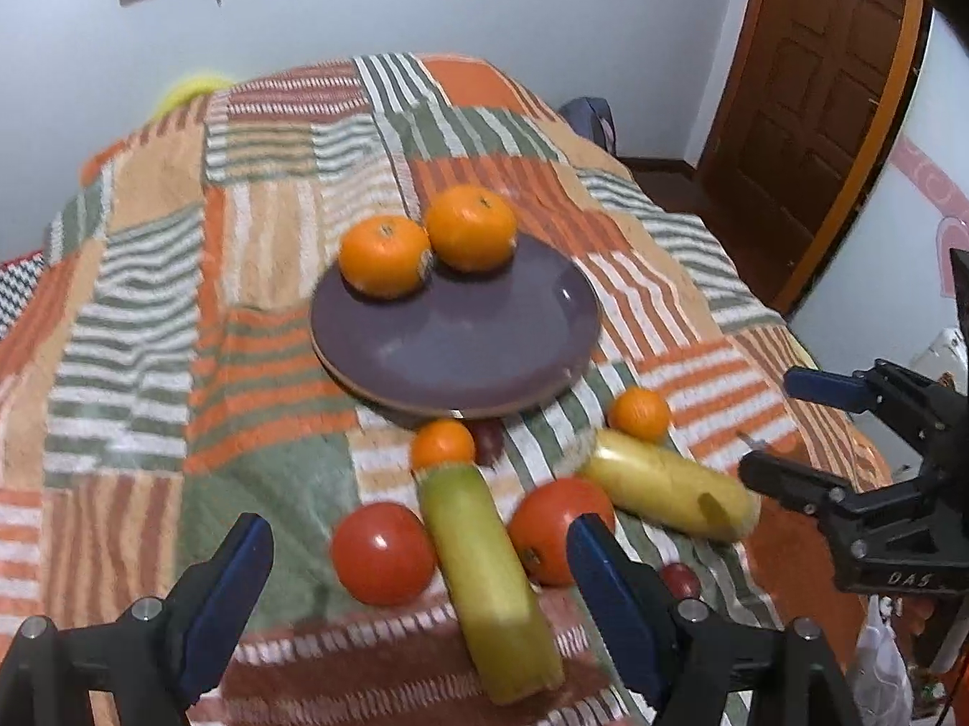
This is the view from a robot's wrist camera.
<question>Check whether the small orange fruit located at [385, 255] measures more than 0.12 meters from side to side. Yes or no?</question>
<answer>No</answer>
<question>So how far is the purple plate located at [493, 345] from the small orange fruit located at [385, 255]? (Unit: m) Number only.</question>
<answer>0.090</answer>
